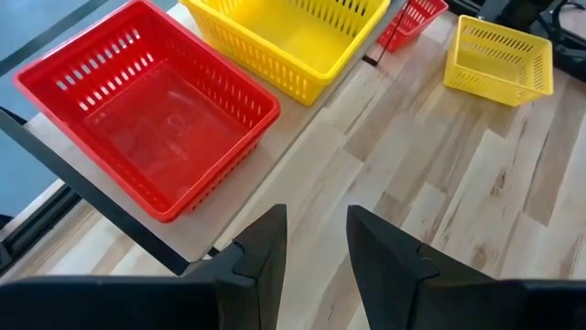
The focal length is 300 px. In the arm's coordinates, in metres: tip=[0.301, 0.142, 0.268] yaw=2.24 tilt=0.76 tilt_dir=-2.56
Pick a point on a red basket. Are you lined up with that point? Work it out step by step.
Red basket: at (166, 114)
Going straight down, the gripper lands at: (286, 274)
Error right in the picture ~ -0.118 m
Error up in the picture ~ 0.126 m
Picture right, in the arm's axes = (cos(yaw), sin(yaw)) = (cos(2.24), sin(2.24)) = (-0.620, 0.784)
Picture up, in the arm's axes = (-sin(yaw), cos(yaw)) = (-0.784, -0.620)
Move = error right * picture right + error up * picture up = -0.118 * (-0.620, 0.784) + 0.126 * (-0.784, -0.620) = (-0.026, -0.171) m
Target = tip + move = (0.301, 0.142) + (-0.026, -0.171) = (0.275, -0.029) m
Length of the move = sqrt((-0.026)**2 + (-0.171)**2) = 0.173 m
Lined up (within 0.02 m)? 0.173 >= 0.02, so no
